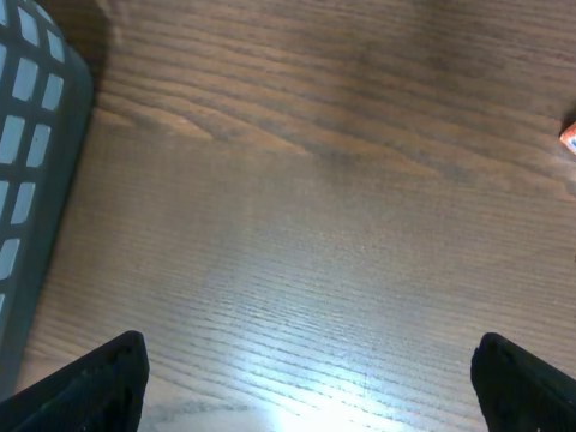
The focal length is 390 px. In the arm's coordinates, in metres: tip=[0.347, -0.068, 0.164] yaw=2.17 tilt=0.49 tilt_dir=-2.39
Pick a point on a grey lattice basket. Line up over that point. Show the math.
Grey lattice basket: pixel (5, 76)
Going straight down, the gripper lands at: (326, 272)
Gap right in the image ≈ -0.164 m
Gap up in the image ≈ 0.108 m
Image right, in the arm's axes = (cos(yaw), sin(yaw)) = (cos(2.17), sin(2.17)) = (-0.564, 0.826)
Image up, in the arm's axes = (-sin(yaw), cos(yaw)) = (-0.826, -0.564)
Move = gap right × image right + gap up × image up = -0.164 × (-0.564, 0.826) + 0.108 × (-0.826, -0.564) = (0.003, -0.196) m
New position = tip + move = (0.347, -0.068) + (0.003, -0.196) = (0.350, -0.264) m
Length of the move = √(0.003² + (-0.196)²) = 0.196 m
Lined up before the move (within 0.02 m)? 0.196 ≥ 0.02, so no
